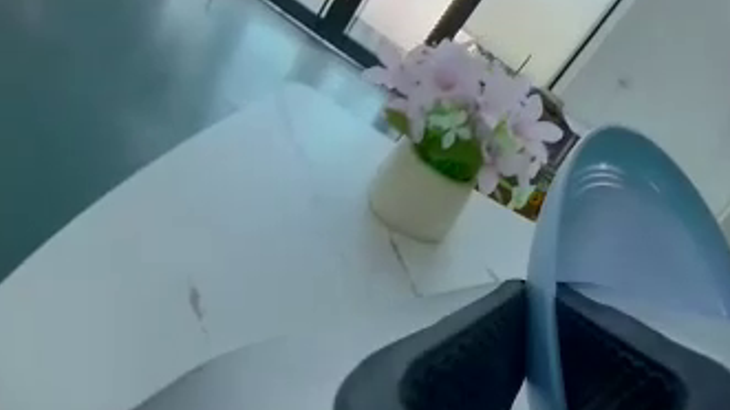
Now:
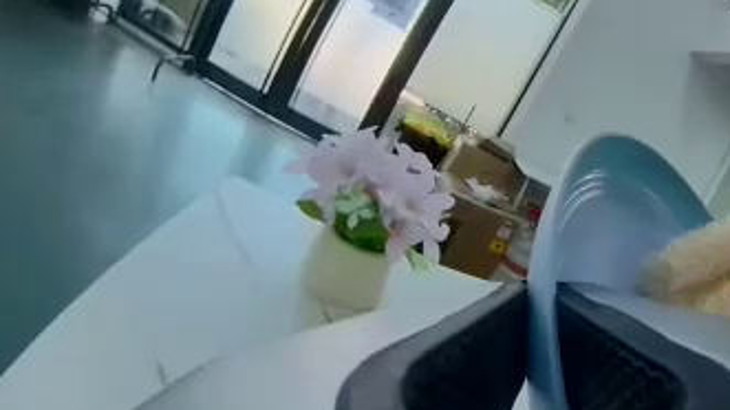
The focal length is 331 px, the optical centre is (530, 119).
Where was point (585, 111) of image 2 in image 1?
[641, 78]
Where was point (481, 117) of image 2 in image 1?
[535, 67]
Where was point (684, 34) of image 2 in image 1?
out of view
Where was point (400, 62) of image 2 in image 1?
[460, 1]
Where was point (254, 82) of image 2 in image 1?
[312, 6]
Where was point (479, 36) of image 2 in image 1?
out of view
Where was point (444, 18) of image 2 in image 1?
out of view
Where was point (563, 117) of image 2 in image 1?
[617, 80]
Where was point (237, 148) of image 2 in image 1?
[289, 68]
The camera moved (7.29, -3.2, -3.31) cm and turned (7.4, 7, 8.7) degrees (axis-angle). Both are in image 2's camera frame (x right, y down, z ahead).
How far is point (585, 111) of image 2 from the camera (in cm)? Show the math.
Same point in image 1: (641, 78)
Lens distortion: small
Corrected for the turn = (641, 78) rotated by (-7.4, -7, -8.7) degrees = (593, 109)
Shift in x = 593 - 585 = 8 px, too small to triangulate
Depth by eye ≈ 264.1 cm
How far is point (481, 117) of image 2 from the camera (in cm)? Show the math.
Same point in image 1: (535, 67)
Lens distortion: small
Corrected for the turn = (535, 67) rotated by (-7.4, -7, -8.7) degrees = (490, 113)
Shift in x = 490 - 481 = 9 px, too small to triangulate
Depth by eye ≈ 268.8 cm
